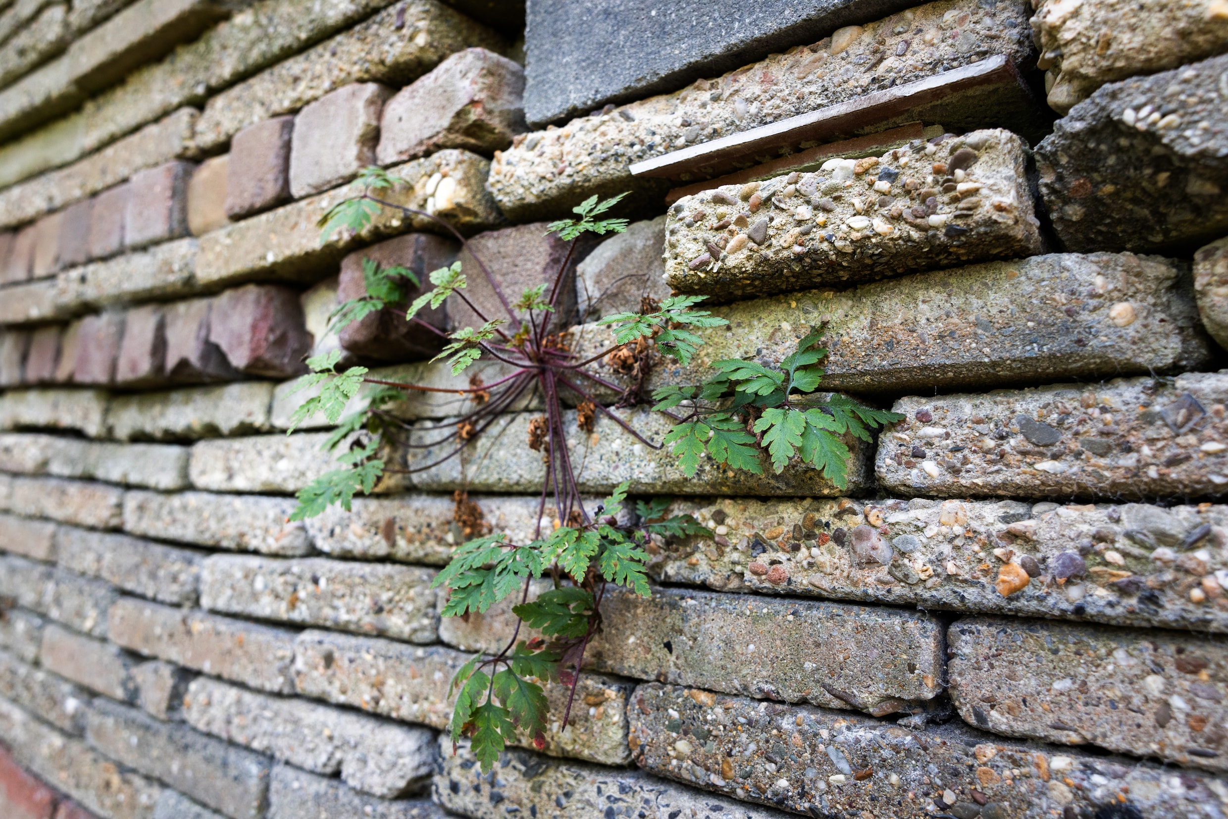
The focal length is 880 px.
### Would the green plant growing from wall seen at 581,532 go between two walls 500 mm apart? True or false?
true

### I want to know how far the red brick seen at 454,108 is from the camera. Give it in mm. No need to be exact.
531 mm

### If you measured straight from the sandy textured block seen at 753,647 to the red brick seen at 454,108 with a ruler, what would you get (mm)? No need to be exact.
355 mm

